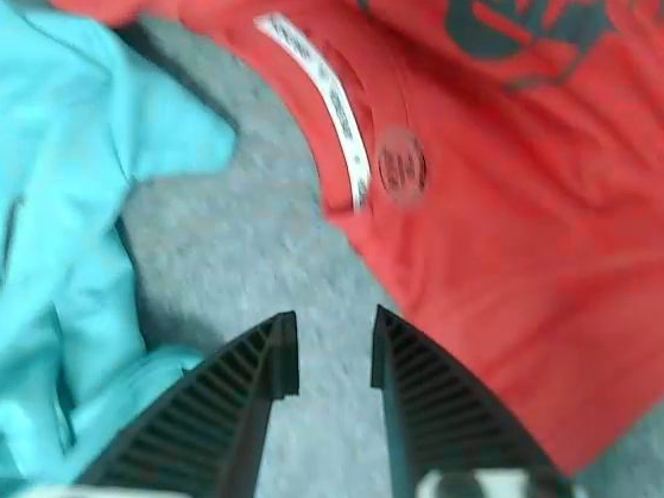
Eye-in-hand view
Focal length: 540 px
Roughly how far is point <138, 357> from point <298, 233> in the actual scene (inches)? 3.9
Can you tell how far point <138, 357> is from the camera (inches)? 10.3
Depth to point <26, 435>, please. Use inches. 9.1
How far is it from point <608, 399> over to point <80, 35> (inches)? 11.9
How far apart, point to point, are point <640, 484> and point <26, 435> (inches)? 11.1
If I'm looking through this camera, how far away is point <360, 51> (inches)? 9.9
Estimate the camera's range to point <80, 35>. Use inches. 9.8
How far is point <608, 399> from where the picture was taken (inches)? 10.2
